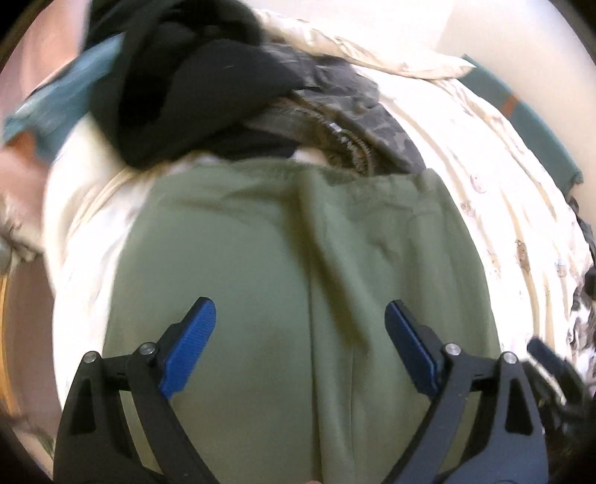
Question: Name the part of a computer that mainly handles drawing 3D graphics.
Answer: The graphics card (GPU)

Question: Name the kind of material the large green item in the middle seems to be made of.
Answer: Soft fabric

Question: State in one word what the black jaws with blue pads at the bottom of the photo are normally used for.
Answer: Gripping

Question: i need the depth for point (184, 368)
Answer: Around 70 mm

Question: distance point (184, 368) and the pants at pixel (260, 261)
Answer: Around 126 mm

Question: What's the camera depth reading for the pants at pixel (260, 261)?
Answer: Around 192 mm

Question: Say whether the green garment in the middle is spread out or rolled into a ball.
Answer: Spread out

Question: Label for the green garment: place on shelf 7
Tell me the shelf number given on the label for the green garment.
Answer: The green garment should go on shelf 7.

